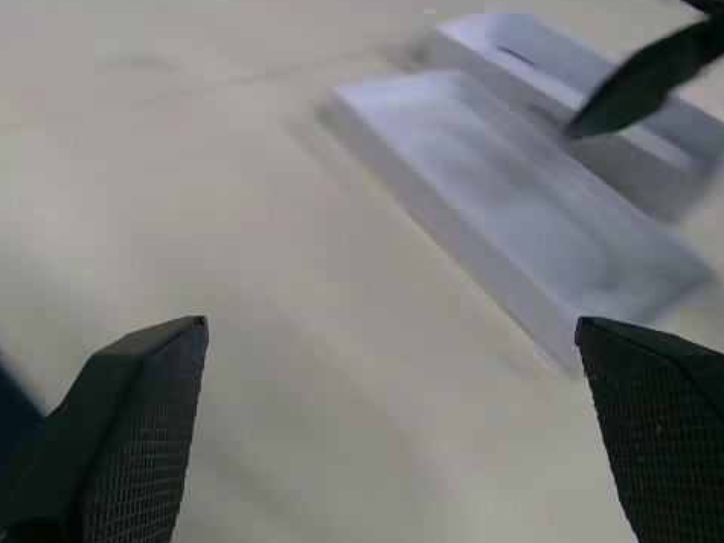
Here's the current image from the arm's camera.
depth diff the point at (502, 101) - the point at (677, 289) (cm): 7.8
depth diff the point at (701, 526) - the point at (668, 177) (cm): -25.9
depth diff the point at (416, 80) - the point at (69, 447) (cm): 29.0
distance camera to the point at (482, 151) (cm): 33.0
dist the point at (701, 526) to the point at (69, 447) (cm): 7.1
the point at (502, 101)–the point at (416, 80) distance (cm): 5.6
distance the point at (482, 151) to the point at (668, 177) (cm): 10.1
